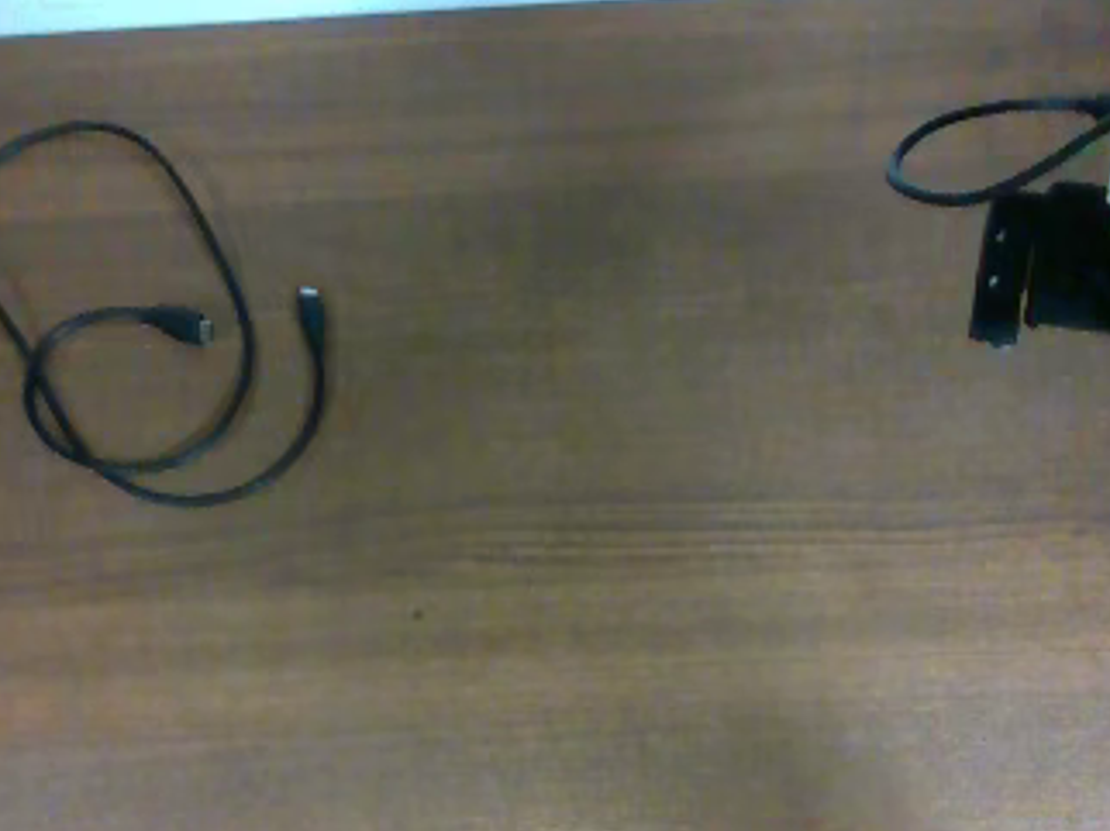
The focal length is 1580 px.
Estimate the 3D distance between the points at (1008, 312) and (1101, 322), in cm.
4.4
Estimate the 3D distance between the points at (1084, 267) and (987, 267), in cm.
4.2
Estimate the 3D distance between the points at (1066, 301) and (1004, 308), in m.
0.034
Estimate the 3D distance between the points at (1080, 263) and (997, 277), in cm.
3.7
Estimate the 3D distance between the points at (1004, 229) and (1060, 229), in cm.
2.9
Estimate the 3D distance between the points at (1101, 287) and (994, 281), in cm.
4.7
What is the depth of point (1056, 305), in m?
0.677
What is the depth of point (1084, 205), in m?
0.684
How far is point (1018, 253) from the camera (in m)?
0.704
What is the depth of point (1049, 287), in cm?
67.9
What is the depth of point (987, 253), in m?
0.705
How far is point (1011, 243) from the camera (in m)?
0.705
